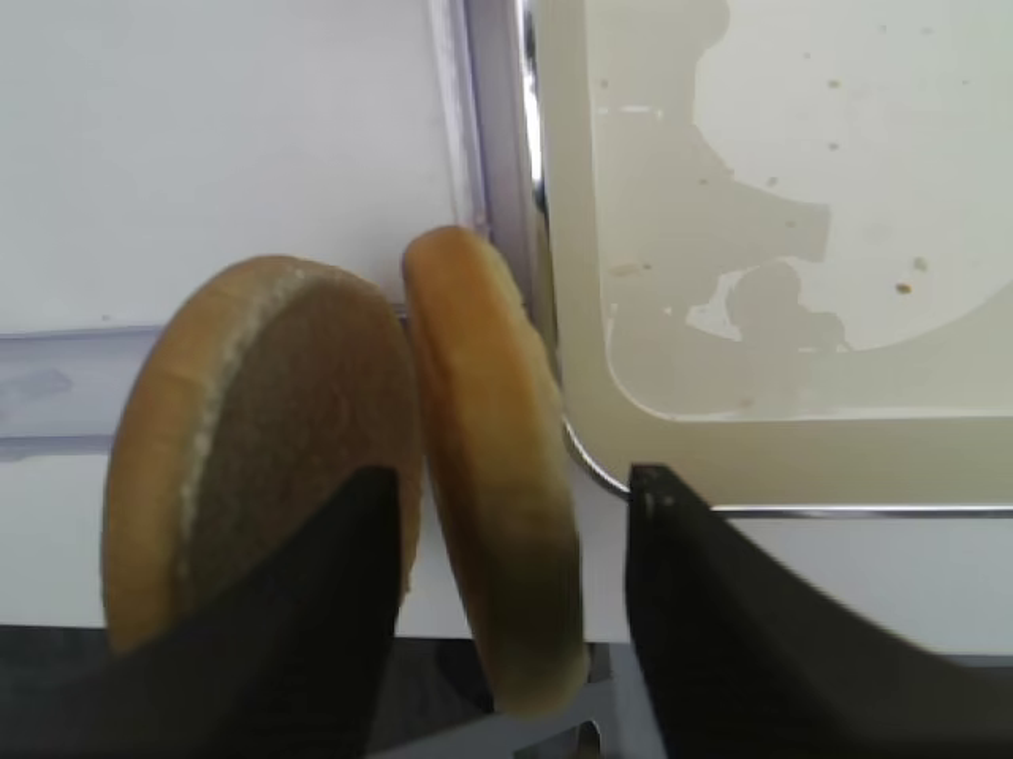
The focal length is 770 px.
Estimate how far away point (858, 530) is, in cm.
19.5
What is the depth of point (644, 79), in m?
0.161
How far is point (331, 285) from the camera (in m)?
0.143
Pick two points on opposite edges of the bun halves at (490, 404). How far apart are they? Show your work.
True size ~ 8.0 cm
Edge pixels: (467, 229), (532, 714)
Size in pixels = sqrt((532 - 467)**2 + (714 - 229)**2) = 489 px
